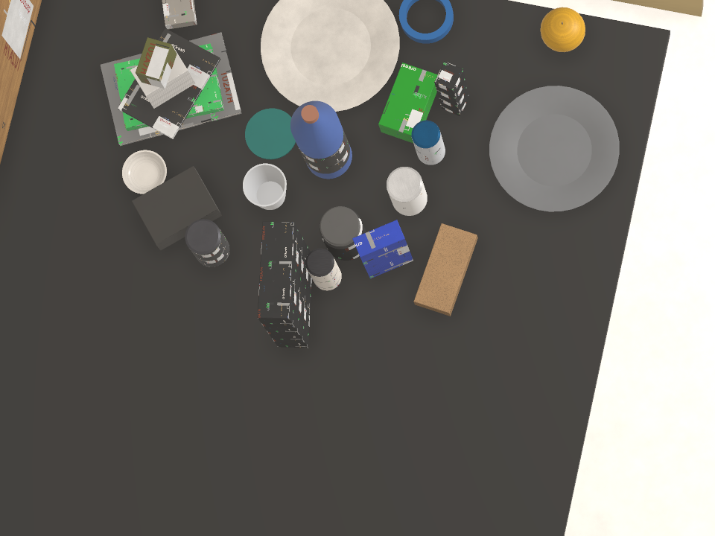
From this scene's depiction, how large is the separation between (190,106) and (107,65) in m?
0.192

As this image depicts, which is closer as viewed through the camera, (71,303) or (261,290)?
(261,290)

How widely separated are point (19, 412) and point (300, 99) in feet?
2.573

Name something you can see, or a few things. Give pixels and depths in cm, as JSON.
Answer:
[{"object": "can", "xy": [428, 142], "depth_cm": 527.0}]

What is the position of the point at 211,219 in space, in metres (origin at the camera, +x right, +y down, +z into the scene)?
(-0.272, -0.090, 5.410)

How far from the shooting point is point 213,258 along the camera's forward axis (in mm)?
5335

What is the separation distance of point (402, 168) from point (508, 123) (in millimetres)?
244

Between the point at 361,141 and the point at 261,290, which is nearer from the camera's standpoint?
the point at 261,290

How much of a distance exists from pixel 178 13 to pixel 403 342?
0.765 m

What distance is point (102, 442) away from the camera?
5353mm

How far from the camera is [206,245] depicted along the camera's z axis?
528.5cm

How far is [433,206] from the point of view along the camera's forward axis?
538.3cm

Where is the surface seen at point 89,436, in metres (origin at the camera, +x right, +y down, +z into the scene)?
(-0.495, 0.312, 5.358)

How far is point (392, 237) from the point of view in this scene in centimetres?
518.3

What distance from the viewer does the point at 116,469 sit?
534.0cm

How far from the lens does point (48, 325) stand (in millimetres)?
5409

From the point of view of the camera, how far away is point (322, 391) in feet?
17.491
